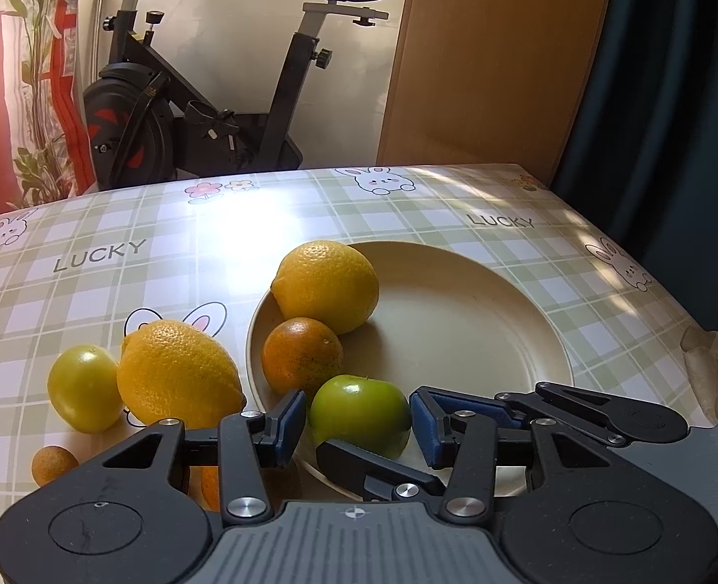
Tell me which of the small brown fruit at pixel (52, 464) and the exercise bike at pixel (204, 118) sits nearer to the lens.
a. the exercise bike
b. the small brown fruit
b
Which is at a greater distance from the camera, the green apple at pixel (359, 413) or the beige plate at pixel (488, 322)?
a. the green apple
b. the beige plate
b
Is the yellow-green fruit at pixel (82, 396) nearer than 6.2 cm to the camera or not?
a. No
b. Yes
a
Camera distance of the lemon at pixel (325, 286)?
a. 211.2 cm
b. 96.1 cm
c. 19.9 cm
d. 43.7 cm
c
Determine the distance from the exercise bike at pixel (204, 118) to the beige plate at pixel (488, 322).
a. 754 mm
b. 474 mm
a
